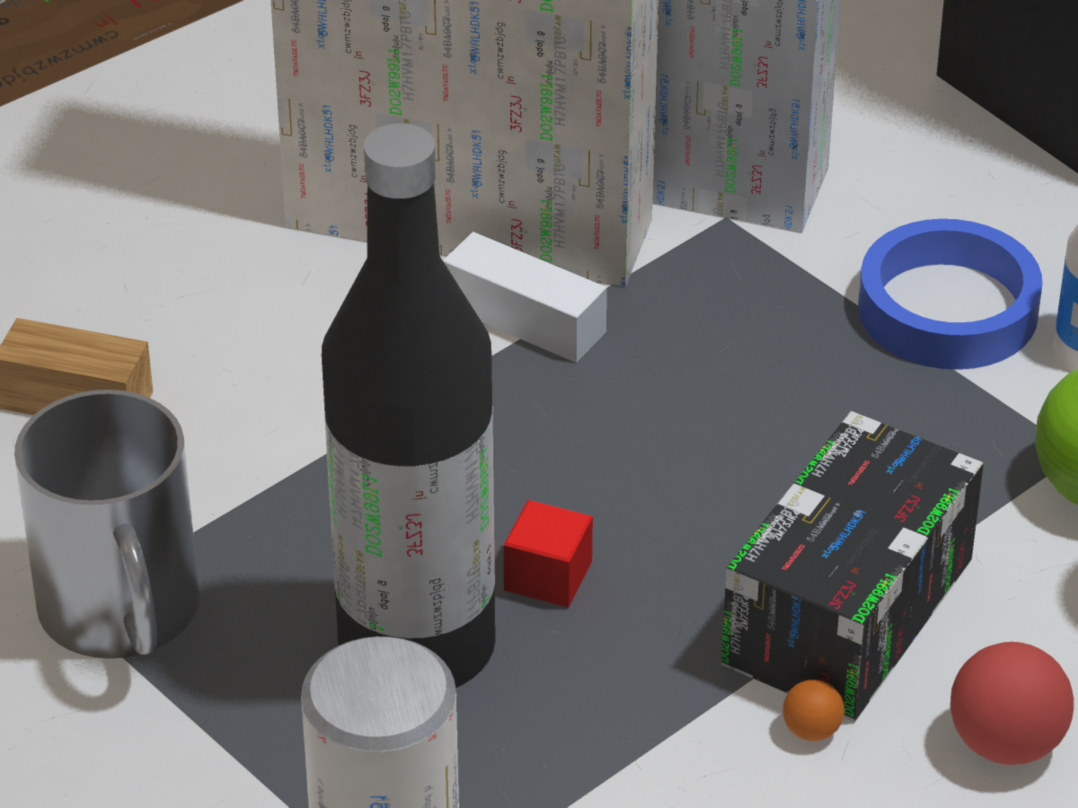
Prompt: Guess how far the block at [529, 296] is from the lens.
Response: 1.76 meters

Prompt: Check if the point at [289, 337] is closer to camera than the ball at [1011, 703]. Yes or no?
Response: No

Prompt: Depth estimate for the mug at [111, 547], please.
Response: 1.57 meters

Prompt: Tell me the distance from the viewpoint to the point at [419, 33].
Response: 1.74 meters

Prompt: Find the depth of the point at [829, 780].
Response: 1.56 meters

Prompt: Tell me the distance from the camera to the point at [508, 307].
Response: 1.78 meters

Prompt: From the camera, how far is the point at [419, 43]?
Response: 1.75 meters

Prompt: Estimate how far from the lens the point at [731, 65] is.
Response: 1.79 meters

